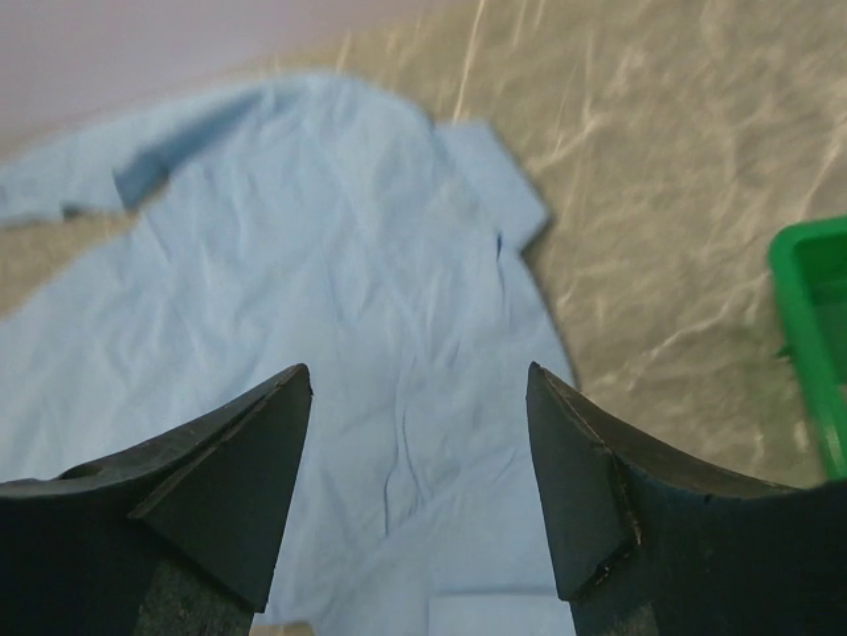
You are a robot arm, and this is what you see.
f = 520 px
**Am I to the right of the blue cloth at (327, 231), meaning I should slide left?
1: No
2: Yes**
2

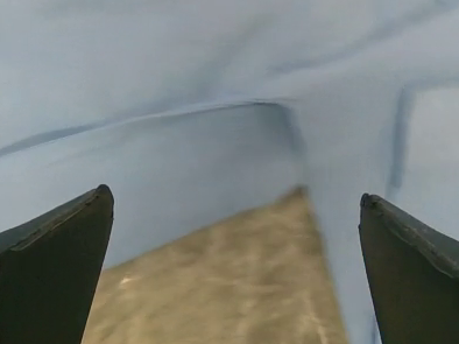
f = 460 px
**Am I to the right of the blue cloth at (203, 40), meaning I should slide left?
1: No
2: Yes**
2

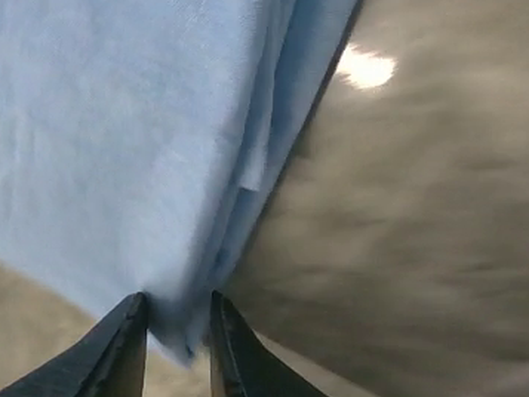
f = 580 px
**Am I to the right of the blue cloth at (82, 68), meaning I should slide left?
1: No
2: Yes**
2

